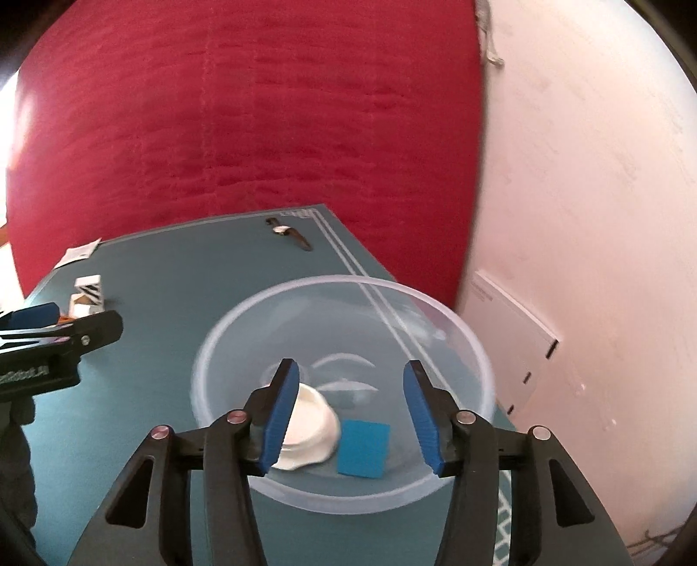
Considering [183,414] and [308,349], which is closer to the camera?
[183,414]

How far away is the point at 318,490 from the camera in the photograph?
0.450ft

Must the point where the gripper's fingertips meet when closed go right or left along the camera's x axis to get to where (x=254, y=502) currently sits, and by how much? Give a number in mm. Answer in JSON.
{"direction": "left", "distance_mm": 61}

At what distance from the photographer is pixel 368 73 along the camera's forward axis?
508 millimetres

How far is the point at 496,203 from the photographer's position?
71.9 cm

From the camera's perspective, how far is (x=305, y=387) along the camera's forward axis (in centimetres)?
16.5

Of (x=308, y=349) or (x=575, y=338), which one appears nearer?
(x=308, y=349)

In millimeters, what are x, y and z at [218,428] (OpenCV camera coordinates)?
(-41, 41, 70)

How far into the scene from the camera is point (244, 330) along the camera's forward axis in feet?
0.757

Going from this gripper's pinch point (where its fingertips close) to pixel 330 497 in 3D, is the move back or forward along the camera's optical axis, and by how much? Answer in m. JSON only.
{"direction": "back", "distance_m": 0.021}

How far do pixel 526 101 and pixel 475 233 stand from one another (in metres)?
0.495

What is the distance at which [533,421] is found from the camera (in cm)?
62.7

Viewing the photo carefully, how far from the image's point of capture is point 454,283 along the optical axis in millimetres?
936

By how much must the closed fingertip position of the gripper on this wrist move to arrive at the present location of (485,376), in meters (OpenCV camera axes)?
(0.102, 0.024, 0.050)

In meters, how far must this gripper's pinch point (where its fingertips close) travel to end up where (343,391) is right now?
0.086

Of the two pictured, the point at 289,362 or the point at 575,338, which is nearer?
the point at 289,362

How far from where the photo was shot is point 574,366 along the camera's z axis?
0.495 metres

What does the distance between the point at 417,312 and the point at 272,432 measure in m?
0.214

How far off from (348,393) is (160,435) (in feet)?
0.521

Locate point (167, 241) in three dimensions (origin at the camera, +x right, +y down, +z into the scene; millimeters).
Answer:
(-379, -114, 464)

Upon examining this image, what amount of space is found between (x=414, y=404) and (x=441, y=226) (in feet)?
2.598

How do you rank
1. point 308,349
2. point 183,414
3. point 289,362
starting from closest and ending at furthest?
1. point 289,362
2. point 183,414
3. point 308,349

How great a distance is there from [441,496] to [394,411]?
0.253 feet

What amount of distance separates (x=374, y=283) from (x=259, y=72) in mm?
589

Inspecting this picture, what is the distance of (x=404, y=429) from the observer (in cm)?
17.8

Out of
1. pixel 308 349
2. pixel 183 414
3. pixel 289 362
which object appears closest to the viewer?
pixel 289 362

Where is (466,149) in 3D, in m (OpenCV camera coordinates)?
(0.361, -0.448, 0.684)
